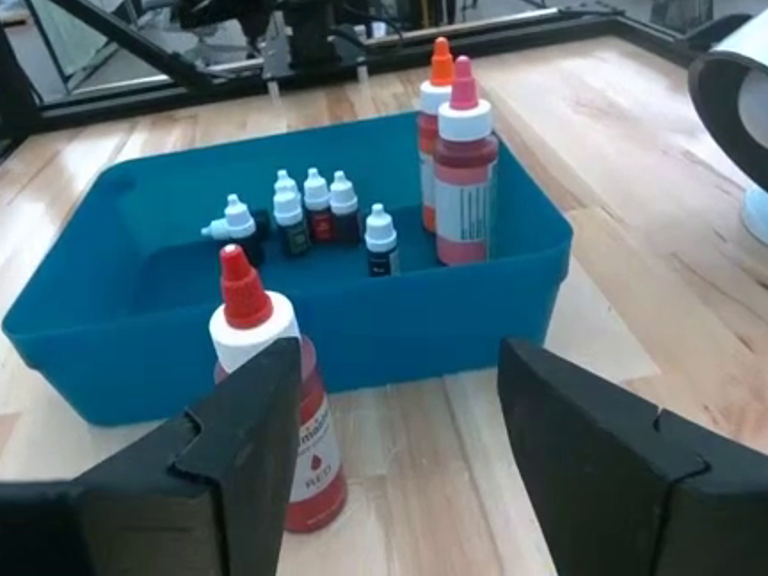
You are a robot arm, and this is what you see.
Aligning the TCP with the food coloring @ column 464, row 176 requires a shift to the right.
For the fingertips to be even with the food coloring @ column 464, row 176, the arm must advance 21 centimeters.
